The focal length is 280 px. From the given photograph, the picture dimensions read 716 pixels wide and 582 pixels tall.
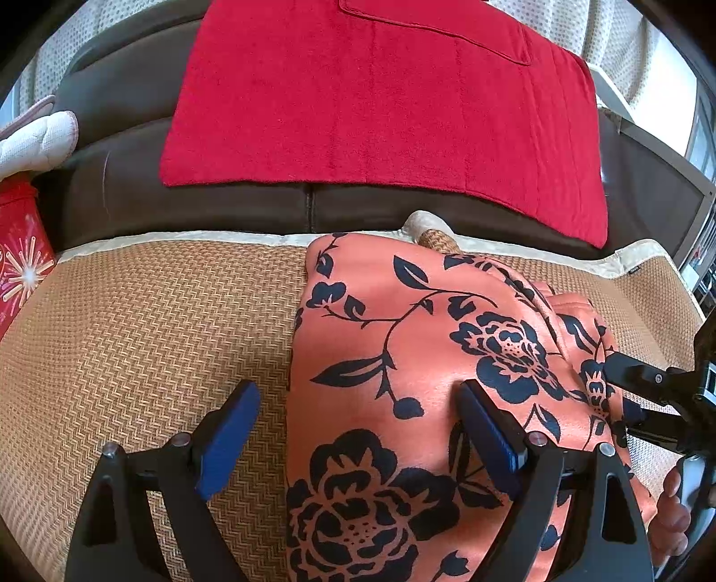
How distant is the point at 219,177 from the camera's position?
0.332 metres

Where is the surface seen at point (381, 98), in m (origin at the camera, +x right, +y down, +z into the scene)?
(0.036, -0.323, 0.336)

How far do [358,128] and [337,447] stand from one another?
1.328 feet

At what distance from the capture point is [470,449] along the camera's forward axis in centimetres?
10.3

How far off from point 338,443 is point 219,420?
0.183 ft

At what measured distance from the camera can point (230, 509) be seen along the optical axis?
0.126 meters

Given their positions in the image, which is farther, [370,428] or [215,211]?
[215,211]

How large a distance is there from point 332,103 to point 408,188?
0.181 metres

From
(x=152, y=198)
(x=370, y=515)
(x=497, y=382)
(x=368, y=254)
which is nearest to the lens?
(x=370, y=515)

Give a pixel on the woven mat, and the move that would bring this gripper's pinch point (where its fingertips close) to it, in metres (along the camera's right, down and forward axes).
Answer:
[148,313], offset (-0.205, -0.029, 0.083)

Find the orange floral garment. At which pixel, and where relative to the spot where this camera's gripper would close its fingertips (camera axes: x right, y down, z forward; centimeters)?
(403, 358), offset (2.3, -0.9, 0.7)

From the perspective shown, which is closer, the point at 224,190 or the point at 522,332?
the point at 522,332

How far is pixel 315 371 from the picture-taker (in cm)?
14.4

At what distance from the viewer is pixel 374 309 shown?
0.170m

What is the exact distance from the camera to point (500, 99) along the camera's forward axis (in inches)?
13.91

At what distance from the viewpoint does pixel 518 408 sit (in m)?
0.116

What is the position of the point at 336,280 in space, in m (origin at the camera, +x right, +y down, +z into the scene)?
(-0.015, -0.019, 0.194)

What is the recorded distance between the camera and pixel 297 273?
0.285 m

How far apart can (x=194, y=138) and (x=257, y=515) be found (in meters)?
0.460
